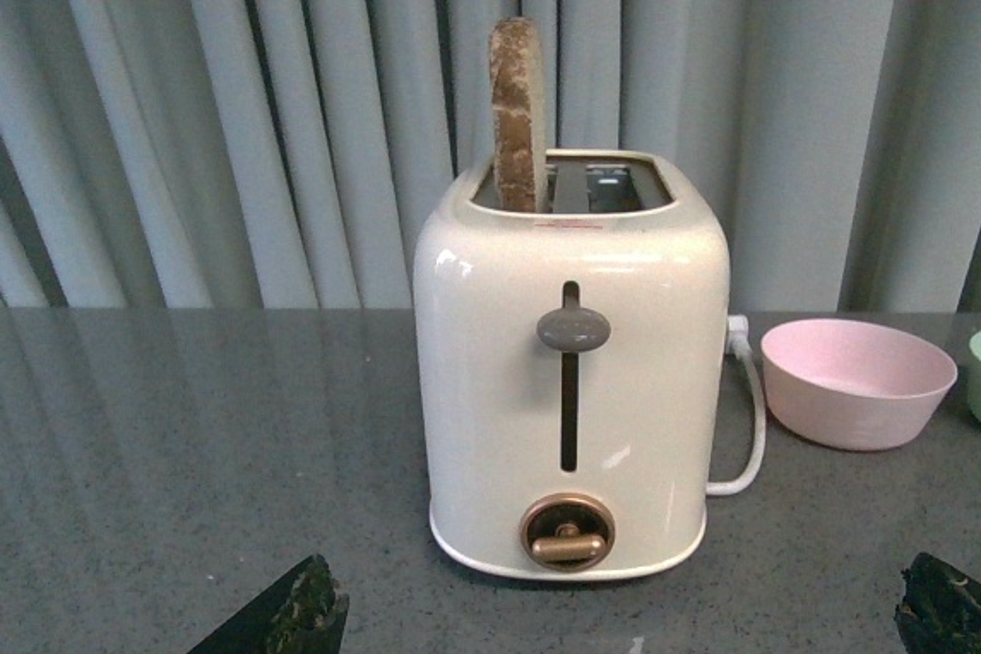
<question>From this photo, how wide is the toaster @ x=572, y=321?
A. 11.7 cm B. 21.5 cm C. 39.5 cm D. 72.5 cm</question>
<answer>A. 11.7 cm</answer>
